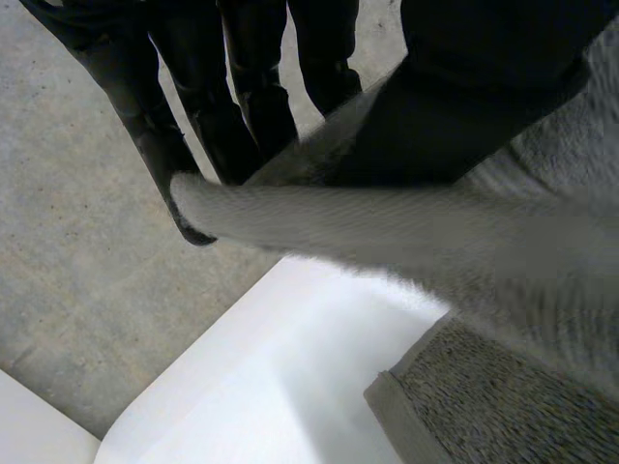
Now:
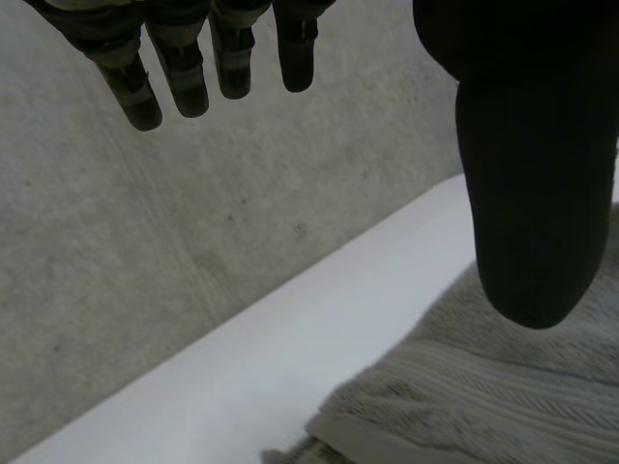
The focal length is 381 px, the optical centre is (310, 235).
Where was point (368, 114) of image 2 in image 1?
out of view
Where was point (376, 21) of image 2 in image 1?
out of view
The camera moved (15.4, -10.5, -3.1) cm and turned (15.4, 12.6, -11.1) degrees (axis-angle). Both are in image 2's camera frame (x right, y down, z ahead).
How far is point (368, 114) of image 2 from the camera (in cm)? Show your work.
Match in image 1: out of view, so can't triangulate
Estimated depth ≈ 82.6 cm
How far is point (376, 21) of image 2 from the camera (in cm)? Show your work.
Match in image 1: out of view, so can't triangulate
Estimated depth ≈ 85.3 cm
